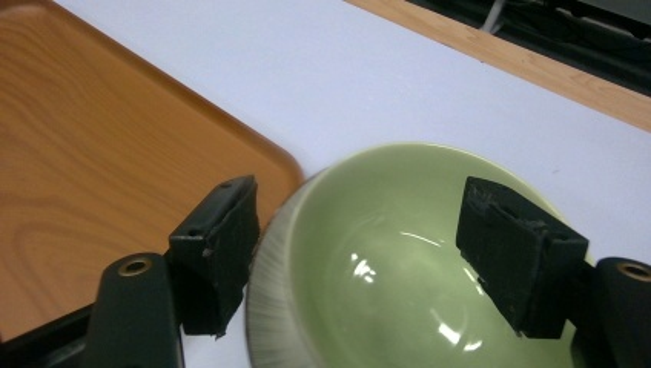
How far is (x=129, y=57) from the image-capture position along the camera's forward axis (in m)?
0.295

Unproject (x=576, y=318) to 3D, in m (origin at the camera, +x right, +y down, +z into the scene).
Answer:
(0.052, 0.028, 0.068)

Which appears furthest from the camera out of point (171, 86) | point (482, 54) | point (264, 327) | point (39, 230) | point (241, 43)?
point (482, 54)

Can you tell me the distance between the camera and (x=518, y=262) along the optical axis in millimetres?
75

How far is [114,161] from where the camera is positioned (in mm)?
234

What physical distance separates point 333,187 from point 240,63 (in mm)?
213

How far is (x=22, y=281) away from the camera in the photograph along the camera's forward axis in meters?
0.182

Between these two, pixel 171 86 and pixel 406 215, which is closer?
pixel 406 215

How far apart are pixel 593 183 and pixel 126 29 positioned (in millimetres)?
443

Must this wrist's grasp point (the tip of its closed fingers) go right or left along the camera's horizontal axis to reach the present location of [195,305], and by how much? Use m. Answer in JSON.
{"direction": "left", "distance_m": 0.037}

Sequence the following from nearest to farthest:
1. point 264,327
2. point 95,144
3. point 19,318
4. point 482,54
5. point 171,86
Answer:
point 264,327
point 19,318
point 95,144
point 171,86
point 482,54

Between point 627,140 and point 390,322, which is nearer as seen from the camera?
point 390,322

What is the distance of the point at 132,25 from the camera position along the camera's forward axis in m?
0.340

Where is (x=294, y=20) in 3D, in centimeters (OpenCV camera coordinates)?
(-3.4, -18.0, 36.6)

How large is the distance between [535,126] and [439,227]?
174 millimetres

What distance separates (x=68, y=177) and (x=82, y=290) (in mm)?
85

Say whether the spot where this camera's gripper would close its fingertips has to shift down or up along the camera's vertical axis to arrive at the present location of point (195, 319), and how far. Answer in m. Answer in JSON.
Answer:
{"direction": "down", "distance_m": 0.023}

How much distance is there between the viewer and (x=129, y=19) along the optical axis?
34.7 cm

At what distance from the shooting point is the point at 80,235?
0.200 meters

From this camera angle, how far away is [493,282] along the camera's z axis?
0.274 feet

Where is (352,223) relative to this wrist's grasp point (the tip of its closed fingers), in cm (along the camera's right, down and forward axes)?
(0.6, 1.4, 6.3)

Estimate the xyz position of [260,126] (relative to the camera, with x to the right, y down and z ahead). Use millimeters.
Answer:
(-52, -46, 266)

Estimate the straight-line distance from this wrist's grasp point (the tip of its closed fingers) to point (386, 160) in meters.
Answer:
0.056

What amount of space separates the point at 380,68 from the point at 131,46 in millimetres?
240

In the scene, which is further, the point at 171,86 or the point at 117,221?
the point at 171,86

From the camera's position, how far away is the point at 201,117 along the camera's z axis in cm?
26.5

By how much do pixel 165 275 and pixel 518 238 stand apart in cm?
7.5
